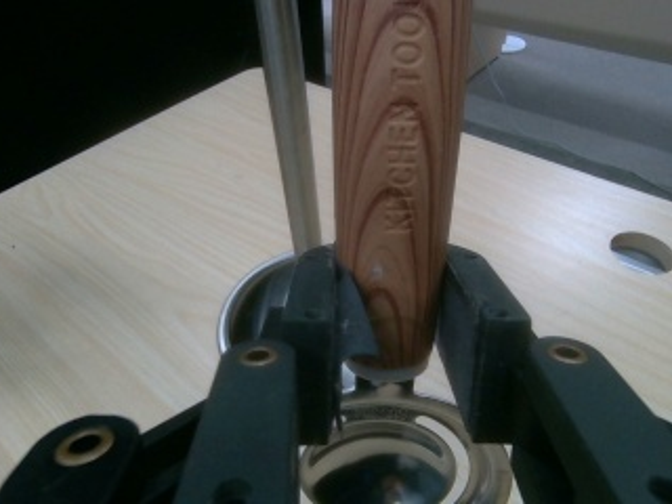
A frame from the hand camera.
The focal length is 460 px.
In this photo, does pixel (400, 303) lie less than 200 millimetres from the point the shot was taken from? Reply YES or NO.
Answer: YES
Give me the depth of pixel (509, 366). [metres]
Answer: 0.074 metres
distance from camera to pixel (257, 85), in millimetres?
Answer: 610 millimetres
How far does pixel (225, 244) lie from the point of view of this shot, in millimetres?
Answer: 406 millimetres
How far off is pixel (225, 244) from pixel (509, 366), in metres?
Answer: 0.356 metres
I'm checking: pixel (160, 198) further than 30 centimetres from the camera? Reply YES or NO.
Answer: YES
